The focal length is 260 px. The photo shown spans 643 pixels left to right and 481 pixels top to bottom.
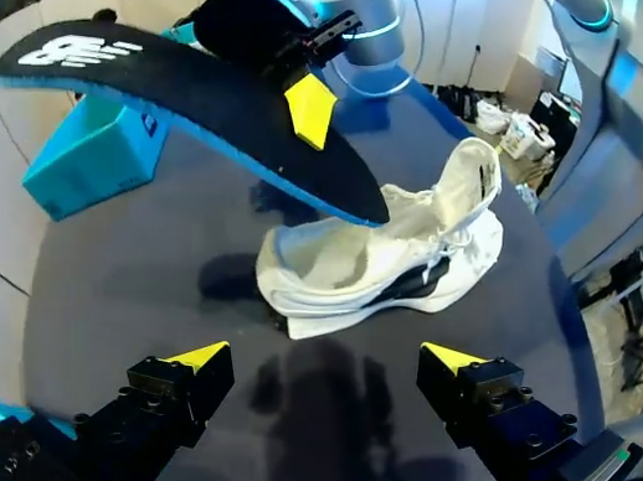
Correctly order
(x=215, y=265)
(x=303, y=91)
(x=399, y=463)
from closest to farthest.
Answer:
1. (x=303, y=91)
2. (x=399, y=463)
3. (x=215, y=265)

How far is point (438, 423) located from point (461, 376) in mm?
214

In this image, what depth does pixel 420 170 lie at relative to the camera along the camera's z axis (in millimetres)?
394

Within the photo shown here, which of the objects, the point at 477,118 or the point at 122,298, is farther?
the point at 477,118

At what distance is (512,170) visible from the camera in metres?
1.573

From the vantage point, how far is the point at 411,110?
19.70 inches

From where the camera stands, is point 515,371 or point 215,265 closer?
point 515,371

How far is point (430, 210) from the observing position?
23.7 centimetres

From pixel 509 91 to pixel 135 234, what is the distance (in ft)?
11.256

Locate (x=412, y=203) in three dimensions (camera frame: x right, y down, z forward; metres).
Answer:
(0.082, -0.033, 0.226)

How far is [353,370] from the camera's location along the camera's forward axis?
0.790ft

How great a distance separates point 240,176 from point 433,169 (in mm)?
313

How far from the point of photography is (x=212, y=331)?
0.260 m

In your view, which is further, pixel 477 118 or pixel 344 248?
pixel 477 118

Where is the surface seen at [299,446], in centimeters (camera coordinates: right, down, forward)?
(-2.2, 20.0, 19.7)

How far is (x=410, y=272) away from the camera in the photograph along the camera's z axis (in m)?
0.215

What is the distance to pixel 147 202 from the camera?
1.196ft

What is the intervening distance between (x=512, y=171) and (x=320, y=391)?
2.080m

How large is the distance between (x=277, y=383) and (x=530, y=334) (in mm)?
319

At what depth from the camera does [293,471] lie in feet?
0.594

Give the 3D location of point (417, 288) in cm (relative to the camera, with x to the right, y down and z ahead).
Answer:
(9.0, 4.4, 23.1)

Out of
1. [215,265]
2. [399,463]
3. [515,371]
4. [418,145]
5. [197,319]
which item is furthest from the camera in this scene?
[418,145]

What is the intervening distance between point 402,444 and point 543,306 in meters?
0.267
